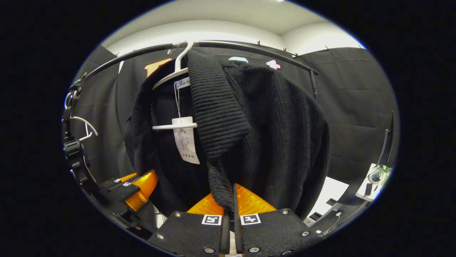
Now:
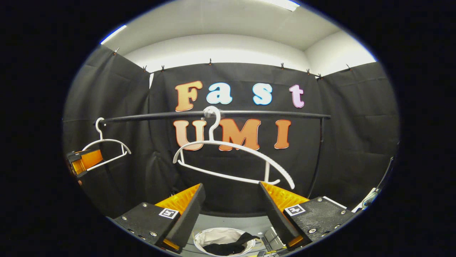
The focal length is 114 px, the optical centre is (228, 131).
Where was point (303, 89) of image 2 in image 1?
[280, 64]
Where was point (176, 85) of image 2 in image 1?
[146, 65]
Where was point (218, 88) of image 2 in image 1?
hidden
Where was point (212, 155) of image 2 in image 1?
hidden
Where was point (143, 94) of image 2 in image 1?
[111, 80]
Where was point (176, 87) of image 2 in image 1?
[146, 67]
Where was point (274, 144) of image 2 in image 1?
hidden
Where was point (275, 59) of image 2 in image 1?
[252, 39]
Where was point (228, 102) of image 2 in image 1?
hidden
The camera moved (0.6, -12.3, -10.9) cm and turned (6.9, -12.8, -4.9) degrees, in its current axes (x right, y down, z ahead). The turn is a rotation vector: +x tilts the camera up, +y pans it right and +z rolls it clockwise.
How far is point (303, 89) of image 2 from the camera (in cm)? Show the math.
Match in image 1: (280, 64)
Lens distortion: too large to triangulate
Depth ≈ 107.5 cm
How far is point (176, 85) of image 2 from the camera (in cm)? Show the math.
Match in image 1: (146, 65)
Lens distortion: too large to triangulate
Depth ≈ 102.5 cm
